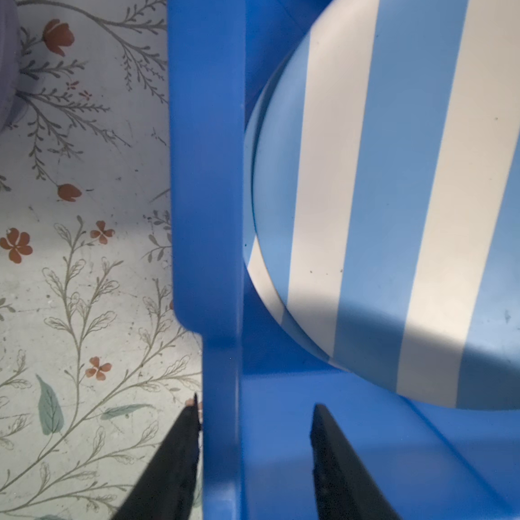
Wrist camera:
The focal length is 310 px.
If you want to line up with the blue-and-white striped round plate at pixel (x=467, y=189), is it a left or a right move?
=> Right, as far as I can tell.
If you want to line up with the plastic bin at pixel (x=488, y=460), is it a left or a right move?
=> Right, as far as I can tell.
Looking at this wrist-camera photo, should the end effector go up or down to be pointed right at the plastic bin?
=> Looks like down.
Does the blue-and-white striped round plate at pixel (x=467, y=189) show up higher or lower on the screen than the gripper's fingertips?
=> The blue-and-white striped round plate at pixel (x=467, y=189) is higher in the camera image.
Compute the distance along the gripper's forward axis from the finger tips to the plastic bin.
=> Approximately 13mm.
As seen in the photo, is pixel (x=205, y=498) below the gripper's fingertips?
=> Yes.
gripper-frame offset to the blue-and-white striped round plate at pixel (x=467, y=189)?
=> It's 91mm to the right, 52mm up and 61mm forward in the gripper's frame.
